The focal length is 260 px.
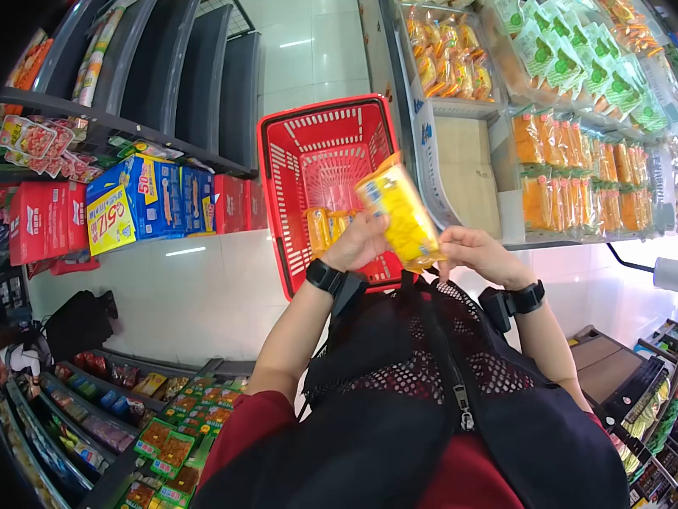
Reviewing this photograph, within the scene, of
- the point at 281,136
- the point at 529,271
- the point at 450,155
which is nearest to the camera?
the point at 529,271

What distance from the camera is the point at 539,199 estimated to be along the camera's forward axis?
401mm

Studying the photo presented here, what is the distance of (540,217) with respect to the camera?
0.410 m

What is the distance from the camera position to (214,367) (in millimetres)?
1446

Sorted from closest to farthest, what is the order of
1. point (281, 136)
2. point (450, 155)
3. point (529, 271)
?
1. point (529, 271)
2. point (450, 155)
3. point (281, 136)

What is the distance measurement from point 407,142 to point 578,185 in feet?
1.371

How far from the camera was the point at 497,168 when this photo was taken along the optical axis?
509mm

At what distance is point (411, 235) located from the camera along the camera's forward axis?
32.1 cm

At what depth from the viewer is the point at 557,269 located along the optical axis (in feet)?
4.475

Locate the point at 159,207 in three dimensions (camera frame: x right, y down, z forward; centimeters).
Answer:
(-52.1, -14.0, 61.4)

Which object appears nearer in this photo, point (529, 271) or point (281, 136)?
point (529, 271)

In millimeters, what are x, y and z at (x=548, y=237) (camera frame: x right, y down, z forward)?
(434, -42, 412)

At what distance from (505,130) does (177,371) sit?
6.978 ft

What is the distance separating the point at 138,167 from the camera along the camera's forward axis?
51.9 cm

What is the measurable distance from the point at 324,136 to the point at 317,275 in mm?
495

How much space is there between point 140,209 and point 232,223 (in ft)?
1.629

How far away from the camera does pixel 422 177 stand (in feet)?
1.857

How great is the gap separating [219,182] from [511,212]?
98.8 cm

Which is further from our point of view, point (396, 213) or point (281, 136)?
point (281, 136)

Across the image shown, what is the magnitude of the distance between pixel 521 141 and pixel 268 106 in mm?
1494

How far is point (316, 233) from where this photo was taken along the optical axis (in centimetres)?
77.1

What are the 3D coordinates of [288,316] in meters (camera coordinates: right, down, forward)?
(-0.074, 0.090, 0.369)
